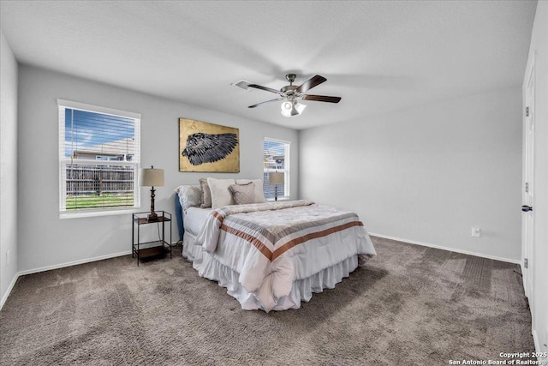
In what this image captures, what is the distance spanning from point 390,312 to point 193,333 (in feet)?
5.38

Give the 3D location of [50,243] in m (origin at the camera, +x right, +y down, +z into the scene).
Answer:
(-2.75, 0.75, 2.96)

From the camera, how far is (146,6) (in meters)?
1.82

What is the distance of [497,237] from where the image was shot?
3490mm

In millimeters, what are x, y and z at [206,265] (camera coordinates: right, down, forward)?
(-798, 976, 2867)

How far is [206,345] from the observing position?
168 centimetres

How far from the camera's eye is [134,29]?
6.89 ft

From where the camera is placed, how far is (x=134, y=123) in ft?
12.0

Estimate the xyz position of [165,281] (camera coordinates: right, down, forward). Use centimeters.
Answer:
(-121, 110, 269)

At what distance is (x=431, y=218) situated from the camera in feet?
13.4

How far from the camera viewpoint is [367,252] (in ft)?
10.0

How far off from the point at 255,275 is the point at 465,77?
3.46 meters

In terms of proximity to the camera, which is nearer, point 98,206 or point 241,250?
point 241,250

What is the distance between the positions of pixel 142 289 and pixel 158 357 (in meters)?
1.12

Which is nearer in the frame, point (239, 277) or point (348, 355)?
point (348, 355)

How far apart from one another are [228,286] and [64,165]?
2.63 m

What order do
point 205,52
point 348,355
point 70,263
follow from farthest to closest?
1. point 70,263
2. point 205,52
3. point 348,355

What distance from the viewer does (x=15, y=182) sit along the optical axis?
2.67 metres

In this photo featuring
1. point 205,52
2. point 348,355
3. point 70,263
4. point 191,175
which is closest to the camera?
point 348,355

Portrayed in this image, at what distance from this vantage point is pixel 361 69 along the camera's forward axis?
9.28 feet

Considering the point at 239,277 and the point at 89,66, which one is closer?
the point at 239,277

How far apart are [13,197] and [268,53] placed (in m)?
3.08

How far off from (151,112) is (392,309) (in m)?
4.03
